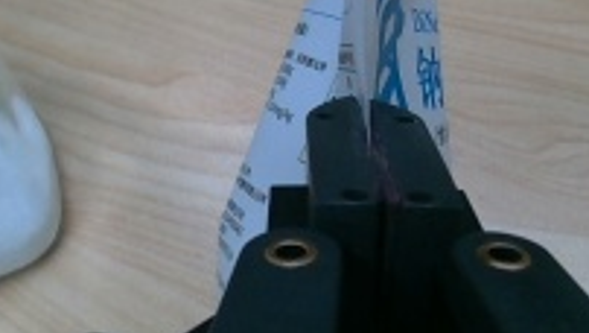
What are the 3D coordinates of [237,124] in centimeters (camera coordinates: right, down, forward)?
(-2.2, -1.7, 25.3)

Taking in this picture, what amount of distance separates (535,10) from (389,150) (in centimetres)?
20.6

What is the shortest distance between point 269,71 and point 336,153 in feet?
0.588

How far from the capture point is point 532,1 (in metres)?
0.269

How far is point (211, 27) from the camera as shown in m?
0.286

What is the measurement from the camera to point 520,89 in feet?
0.798

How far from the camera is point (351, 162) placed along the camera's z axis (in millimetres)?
89

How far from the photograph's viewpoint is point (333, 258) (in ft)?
0.236

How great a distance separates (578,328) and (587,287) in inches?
5.98

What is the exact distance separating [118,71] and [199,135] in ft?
0.185

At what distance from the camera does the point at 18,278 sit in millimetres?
226

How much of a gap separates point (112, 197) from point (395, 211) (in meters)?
0.181

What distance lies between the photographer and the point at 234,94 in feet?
0.858

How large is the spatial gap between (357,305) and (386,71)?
0.194ft

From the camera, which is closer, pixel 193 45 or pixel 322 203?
pixel 322 203

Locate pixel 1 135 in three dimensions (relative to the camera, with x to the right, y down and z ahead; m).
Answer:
(-0.097, -0.010, 0.211)

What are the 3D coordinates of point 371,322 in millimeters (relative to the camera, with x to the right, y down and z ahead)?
(10, 20, 84)

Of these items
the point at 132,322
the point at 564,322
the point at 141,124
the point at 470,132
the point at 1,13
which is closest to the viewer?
the point at 564,322

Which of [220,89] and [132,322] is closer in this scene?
[132,322]

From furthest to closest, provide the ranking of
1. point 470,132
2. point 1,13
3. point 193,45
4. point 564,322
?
point 1,13 → point 193,45 → point 470,132 → point 564,322

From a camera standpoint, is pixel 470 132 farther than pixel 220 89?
No

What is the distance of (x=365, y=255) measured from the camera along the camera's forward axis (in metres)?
0.081

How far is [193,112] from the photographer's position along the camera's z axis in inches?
10.19
